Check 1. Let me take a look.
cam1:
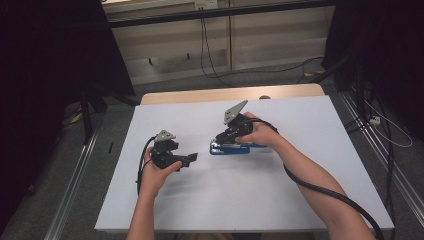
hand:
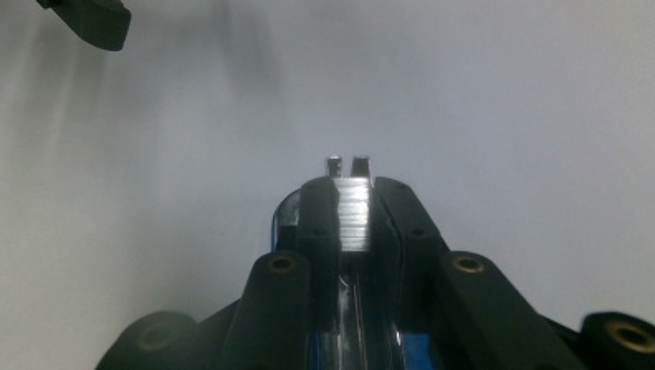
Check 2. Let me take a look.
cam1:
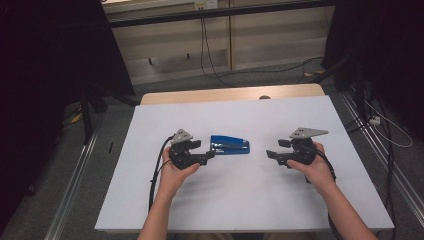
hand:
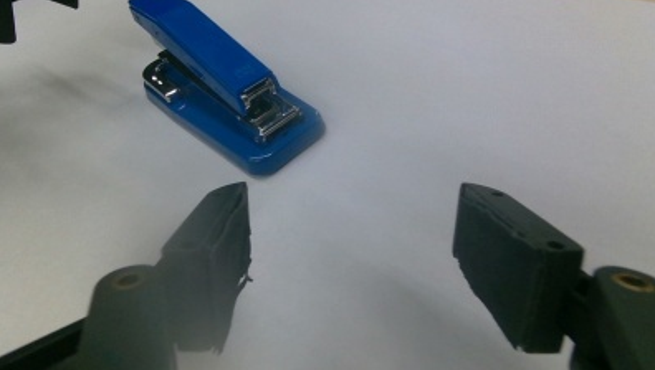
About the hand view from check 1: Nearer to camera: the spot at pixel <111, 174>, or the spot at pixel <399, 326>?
spot at pixel <399, 326>
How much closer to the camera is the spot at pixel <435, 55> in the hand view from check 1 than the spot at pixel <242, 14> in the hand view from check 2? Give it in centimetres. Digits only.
9.8
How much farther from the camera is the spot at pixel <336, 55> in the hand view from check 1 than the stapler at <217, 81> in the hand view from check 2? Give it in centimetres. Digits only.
3.4
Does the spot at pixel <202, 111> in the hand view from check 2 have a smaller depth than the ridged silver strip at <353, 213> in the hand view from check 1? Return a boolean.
false
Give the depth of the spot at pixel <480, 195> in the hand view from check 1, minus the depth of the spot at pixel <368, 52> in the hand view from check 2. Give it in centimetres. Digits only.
-8.1
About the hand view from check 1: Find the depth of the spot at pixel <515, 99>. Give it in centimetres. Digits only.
18.9
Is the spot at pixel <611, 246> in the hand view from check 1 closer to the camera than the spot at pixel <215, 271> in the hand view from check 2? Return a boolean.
false
